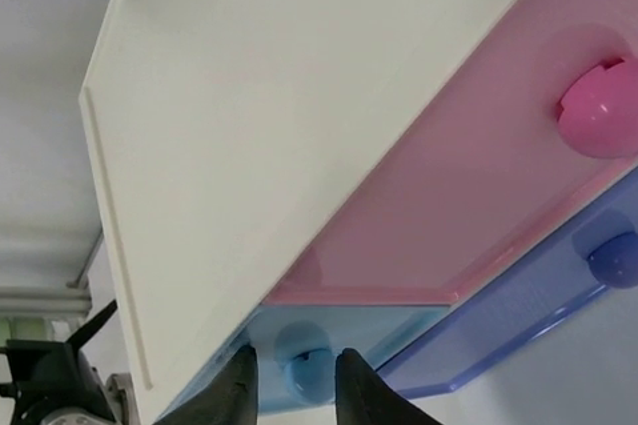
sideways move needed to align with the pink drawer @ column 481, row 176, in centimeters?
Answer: For the pink drawer @ column 481, row 176: 4.1 cm right.
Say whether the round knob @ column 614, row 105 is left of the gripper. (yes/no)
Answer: No.
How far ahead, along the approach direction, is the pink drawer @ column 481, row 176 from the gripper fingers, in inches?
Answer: 0.5 in along the approach axis.
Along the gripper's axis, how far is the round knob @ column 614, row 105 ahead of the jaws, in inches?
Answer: About 0.3 in.
